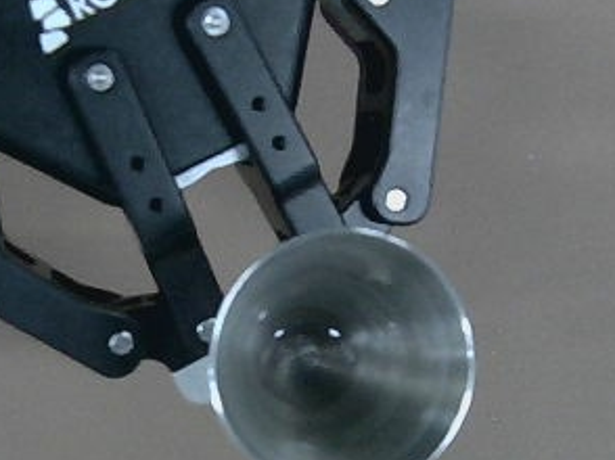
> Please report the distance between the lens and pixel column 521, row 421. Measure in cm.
Approximately 38.3cm.
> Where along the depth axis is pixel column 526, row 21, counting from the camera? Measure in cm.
Somewhere near 42.8cm.
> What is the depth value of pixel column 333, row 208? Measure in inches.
It's 7.8in away.
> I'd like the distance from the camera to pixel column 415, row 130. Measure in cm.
Approximately 20.5cm.
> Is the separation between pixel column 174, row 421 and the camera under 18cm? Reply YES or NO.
NO
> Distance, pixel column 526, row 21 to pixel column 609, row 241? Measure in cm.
About 10.2cm, straight-line.
